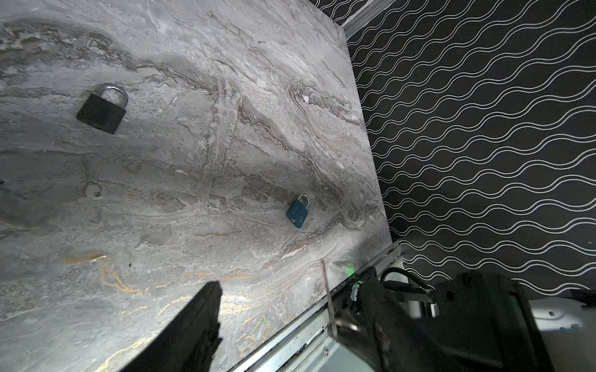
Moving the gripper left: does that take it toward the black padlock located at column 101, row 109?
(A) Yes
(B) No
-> (A) Yes
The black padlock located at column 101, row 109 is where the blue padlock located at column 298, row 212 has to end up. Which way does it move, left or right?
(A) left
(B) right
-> (A) left
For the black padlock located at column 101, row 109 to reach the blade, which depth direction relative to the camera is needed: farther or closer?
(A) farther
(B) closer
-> (A) farther
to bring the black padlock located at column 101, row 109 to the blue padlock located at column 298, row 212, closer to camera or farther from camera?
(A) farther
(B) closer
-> (A) farther
